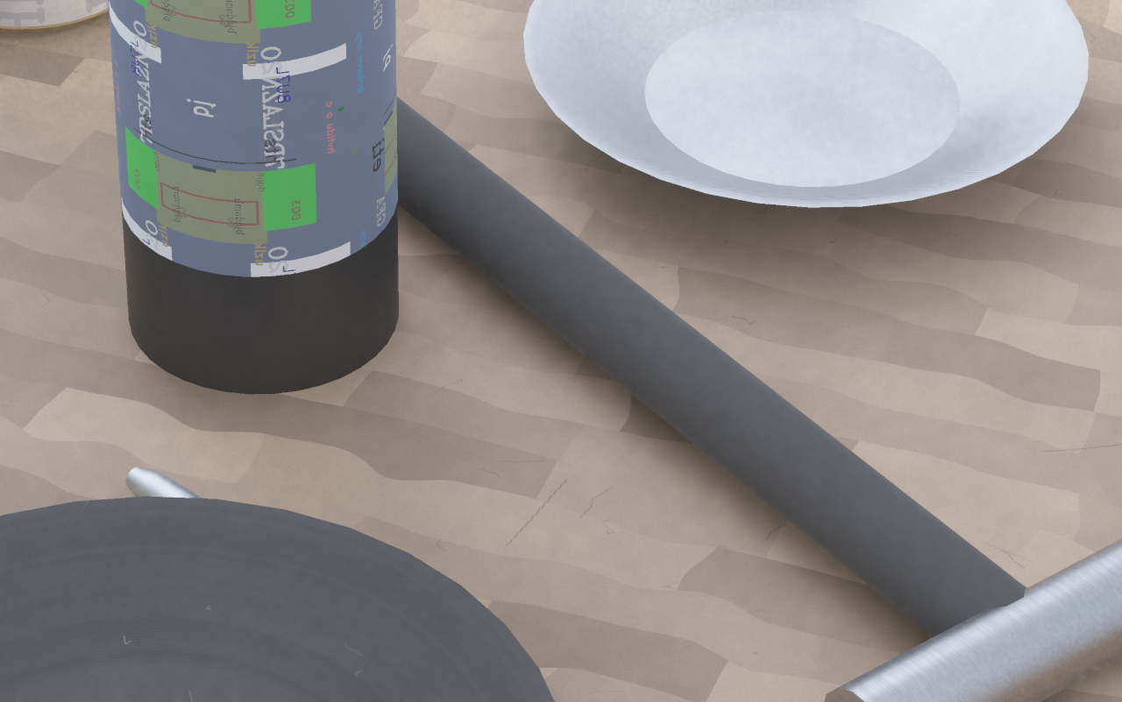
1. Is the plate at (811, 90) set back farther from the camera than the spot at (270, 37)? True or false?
True.
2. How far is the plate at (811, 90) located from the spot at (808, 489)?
~8.3 in.
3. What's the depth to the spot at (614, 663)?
~39.7 in.
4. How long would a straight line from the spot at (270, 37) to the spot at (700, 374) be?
~5.8 in.
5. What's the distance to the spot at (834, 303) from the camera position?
~44.5 in.
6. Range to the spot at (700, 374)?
~41.9 in.
